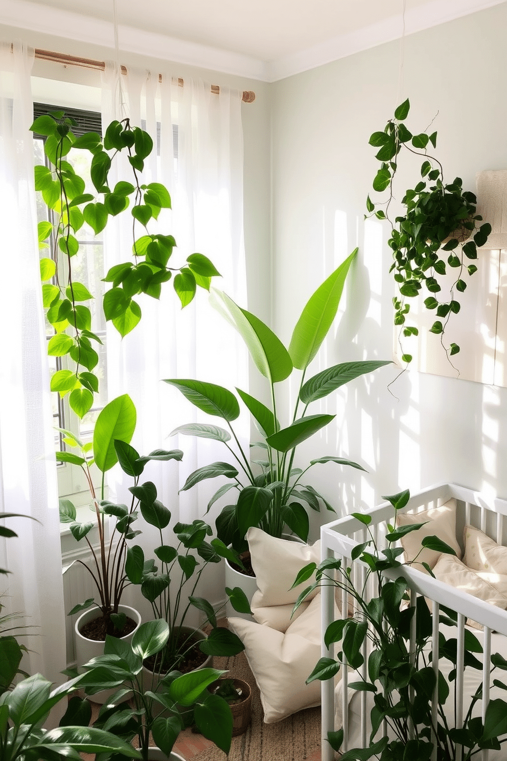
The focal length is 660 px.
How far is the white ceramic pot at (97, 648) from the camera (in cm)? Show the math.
Opposite edges: (128, 606), (92, 701)
True span ≈ 37.5 cm
Span in pixels = √((128 - 92)² + (701 - 606)²) = 102 px
Depth = focal length × true span / span in pixels = 660 × 37.5 / 102 = 242.6 cm
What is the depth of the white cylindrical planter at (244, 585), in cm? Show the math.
Opposite edges: (226, 559), (227, 617)
True span ≈ 24.3 cm
Span in pixels = √((227 - 226)² + (617 - 559)²) = 58 px
Depth = focal length × true span / span in pixels = 660 × 24.3 / 58 = 276.5 cm
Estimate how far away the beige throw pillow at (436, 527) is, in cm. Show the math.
Opposite edges: (421, 511), (433, 567)
True span ≈ 20.3 cm
Span in pixels = √((433 - 421)² + (567 - 511)²) = 57 px
Depth = focal length × true span / span in pixels = 660 × 20.3 / 57 = 235.1 cm
